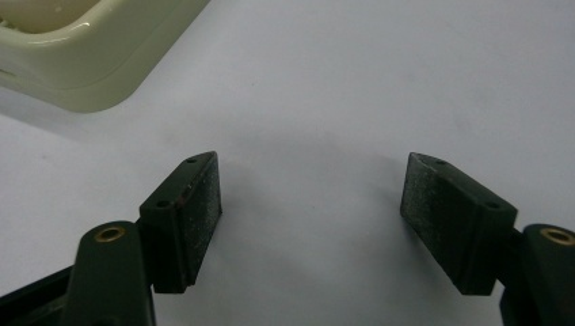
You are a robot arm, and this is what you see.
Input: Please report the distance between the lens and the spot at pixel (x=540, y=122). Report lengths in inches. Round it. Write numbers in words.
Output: five inches
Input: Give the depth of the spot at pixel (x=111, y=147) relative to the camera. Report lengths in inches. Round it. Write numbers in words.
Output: five inches
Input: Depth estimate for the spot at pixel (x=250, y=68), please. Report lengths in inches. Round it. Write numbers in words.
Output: five inches
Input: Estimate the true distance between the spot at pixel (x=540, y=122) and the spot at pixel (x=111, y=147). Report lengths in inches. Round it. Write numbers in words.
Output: seven inches
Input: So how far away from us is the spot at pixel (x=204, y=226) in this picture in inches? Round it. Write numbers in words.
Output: three inches
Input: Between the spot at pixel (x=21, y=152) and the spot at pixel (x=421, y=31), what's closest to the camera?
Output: the spot at pixel (x=21, y=152)
